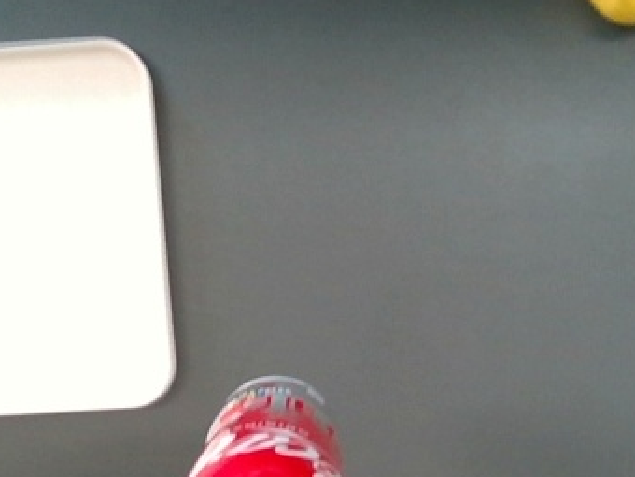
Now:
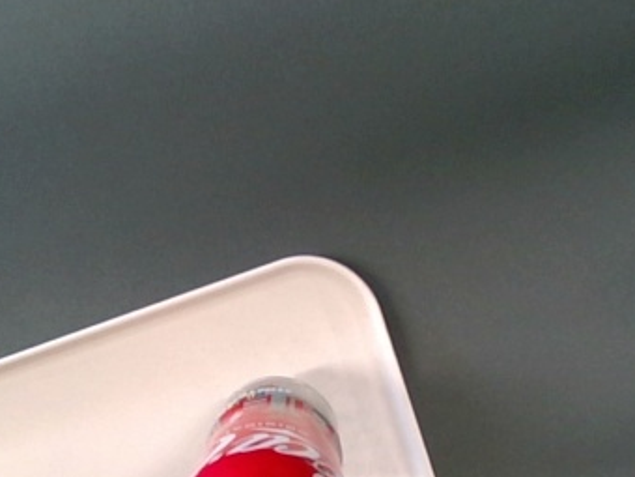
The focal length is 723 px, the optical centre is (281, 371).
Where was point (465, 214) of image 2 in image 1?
[213, 49]
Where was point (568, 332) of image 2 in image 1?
[255, 136]
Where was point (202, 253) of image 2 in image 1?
[51, 28]
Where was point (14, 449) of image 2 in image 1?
out of view
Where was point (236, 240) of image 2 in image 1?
[74, 26]
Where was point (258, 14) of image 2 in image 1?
out of view
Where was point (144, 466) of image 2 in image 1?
out of view
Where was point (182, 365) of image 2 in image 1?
[22, 95]
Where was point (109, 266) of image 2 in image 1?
out of view
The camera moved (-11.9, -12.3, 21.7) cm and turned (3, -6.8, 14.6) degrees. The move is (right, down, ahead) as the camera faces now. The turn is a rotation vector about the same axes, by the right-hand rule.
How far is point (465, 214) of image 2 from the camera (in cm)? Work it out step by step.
In image 1: (213, 49)
Lens distortion: small
With the camera's turn undone = (213, 49) rotated by (-3, 6.8, -14.6) degrees = (227, 112)
Disparity in x = 227 − 465 = -238 px
Pixels from centre = 227 − 281 = -54 px
Depth = (focal length × move right − pixels from centre × move ahead) ÷ disparity = (723 × (-11.9) − (-54) × 21.7) ÷ (-238) = (-8603.7 − (-1171.8)) ÷ (-238) = -7431.9 ÷ (-238) = 31.2 cm
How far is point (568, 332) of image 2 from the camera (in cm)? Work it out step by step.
In image 1: (255, 136)
Lens distortion: small
With the camera's turn undone = (255, 136) rotated by (-3, 6.8, -14.6) degrees = (287, 180)
Disparity in x = 287 − 568 = -281 px
Pixels from centre = 287 − 281 = 6 px
Depth = (focal length × move right − pixels from centre × move ahead) ÷ disparity = (723 × (-11.9) − 6 × 21.7) ÷ (-281) = (-8603.7 − 130.2) ÷ (-281) = -8733.9 ÷ (-281) = 31.1 cm
